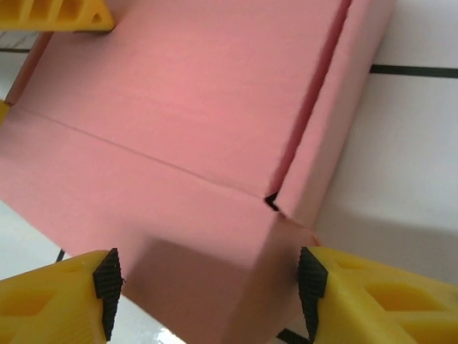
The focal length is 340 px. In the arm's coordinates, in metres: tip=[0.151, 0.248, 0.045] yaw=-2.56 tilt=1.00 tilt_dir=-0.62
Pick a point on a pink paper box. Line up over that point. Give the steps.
Pink paper box: at (148, 137)
Spot straight below the gripper: (208, 266)
Gap right in the picture ≈ -0.017 m
Gap up in the picture ≈ 0.040 m
Picture right, in the arm's axes = (cos(yaw), sin(yaw)) = (cos(-2.56), sin(-2.56)) = (-0.836, -0.549)
Picture up, in the arm's axes = (-sin(yaw), cos(yaw)) = (0.549, -0.836)
Move = gap right * picture right + gap up * picture up = -0.017 * (-0.836, -0.549) + 0.040 * (0.549, -0.836) = (0.036, -0.024) m
Target = tip + move = (0.151, 0.248) + (0.036, -0.024) = (0.187, 0.224) m
Distance to move = sqrt(0.036^2 + (-0.024)^2) = 0.043 m
Lined up before the move (within 0.02 m)? 0.043 >= 0.02, so no
